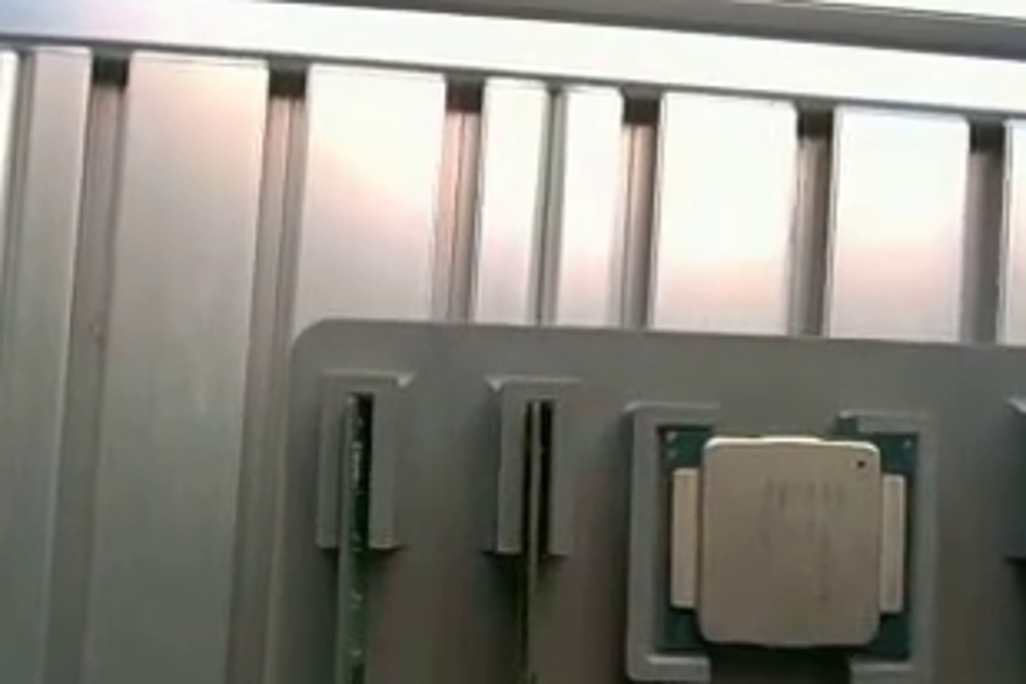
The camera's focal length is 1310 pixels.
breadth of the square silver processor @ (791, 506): 4 centimeters
